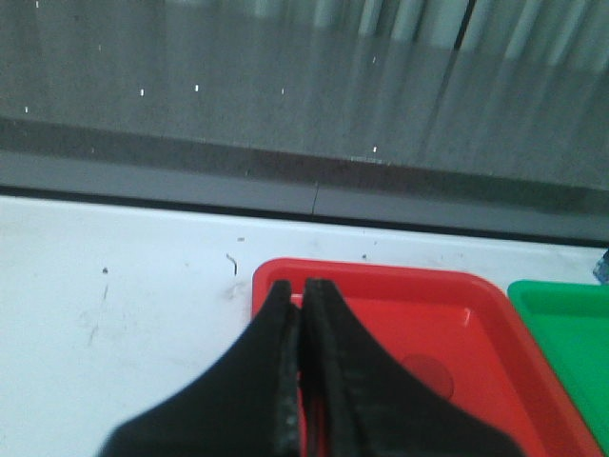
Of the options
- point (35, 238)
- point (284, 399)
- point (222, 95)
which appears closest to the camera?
point (284, 399)

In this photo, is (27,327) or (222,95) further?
(222,95)

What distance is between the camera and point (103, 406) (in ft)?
1.13

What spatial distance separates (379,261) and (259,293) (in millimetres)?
182

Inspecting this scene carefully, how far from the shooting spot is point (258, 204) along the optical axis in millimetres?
582

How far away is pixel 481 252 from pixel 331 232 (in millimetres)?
198

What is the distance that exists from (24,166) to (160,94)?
0.599 ft

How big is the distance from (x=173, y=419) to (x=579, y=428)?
15.42 inches

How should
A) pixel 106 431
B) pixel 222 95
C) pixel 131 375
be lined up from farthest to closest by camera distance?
pixel 222 95, pixel 131 375, pixel 106 431

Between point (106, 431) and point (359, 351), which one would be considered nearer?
point (359, 351)

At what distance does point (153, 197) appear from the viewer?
0.56 meters

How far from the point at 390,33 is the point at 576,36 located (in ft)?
1.55

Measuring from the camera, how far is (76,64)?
2.153 feet

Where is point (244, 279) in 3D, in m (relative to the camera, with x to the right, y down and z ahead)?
(-0.064, 0.075, 0.487)

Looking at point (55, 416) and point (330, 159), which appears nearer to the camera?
point (55, 416)

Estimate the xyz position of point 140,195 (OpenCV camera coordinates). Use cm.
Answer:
(-19.8, -1.4, 56.2)

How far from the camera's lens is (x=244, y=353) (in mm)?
83

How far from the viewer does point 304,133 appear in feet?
1.93

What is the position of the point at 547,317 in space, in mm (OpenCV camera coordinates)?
(263, 119, 510)

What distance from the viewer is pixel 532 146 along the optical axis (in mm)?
685

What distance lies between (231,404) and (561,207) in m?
0.64

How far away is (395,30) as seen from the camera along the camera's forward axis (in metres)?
1.13

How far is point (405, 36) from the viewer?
1.13 metres
